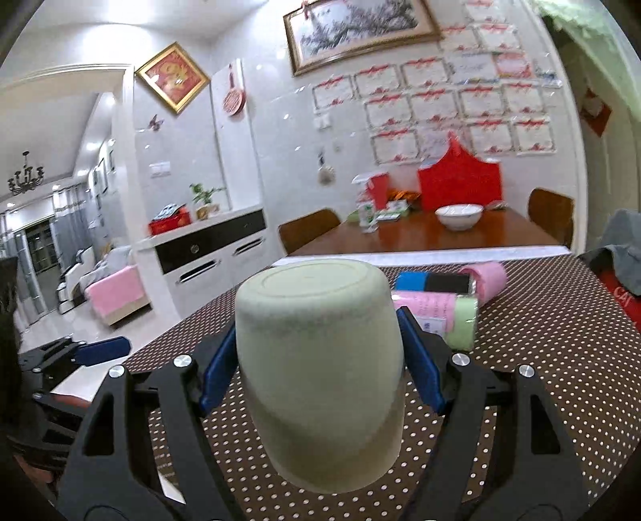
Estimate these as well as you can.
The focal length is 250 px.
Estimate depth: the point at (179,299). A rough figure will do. ~1.08 metres.
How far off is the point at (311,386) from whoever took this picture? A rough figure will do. ~0.08 metres.
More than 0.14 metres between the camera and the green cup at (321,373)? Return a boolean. False
